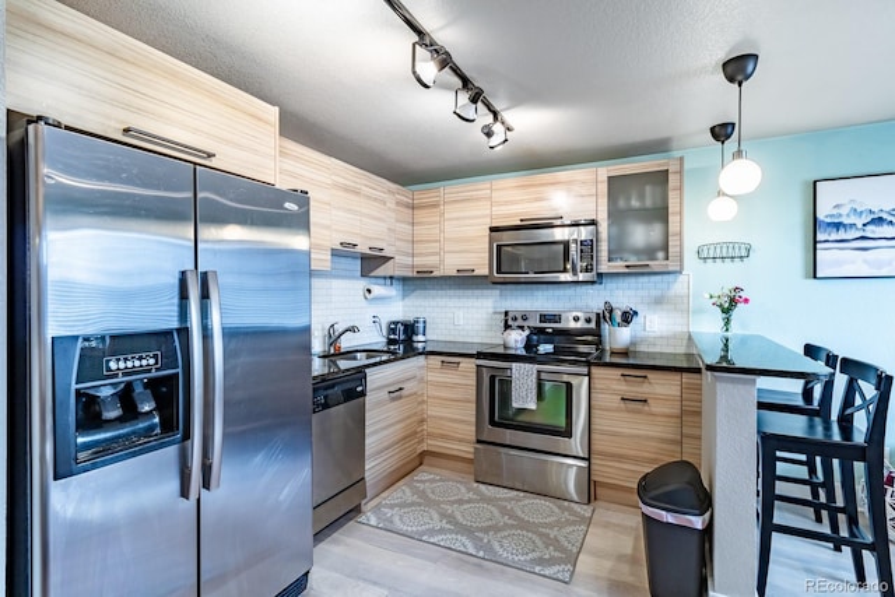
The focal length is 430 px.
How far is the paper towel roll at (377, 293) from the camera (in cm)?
371.3
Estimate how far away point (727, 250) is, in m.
3.002
